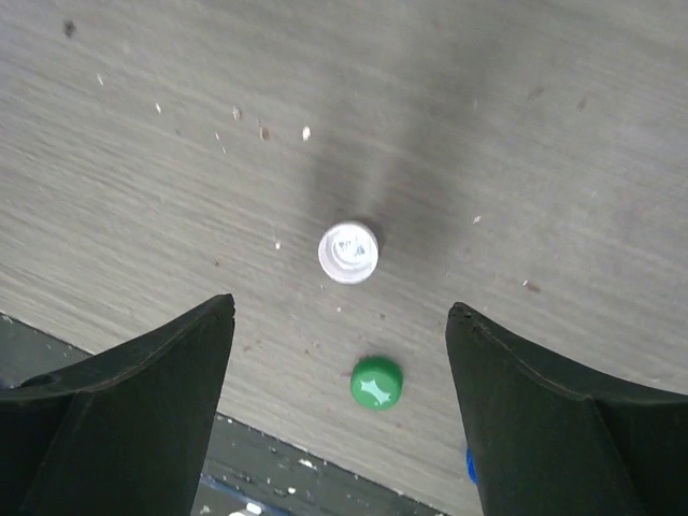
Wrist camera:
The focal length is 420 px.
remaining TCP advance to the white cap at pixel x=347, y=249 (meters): 0.060
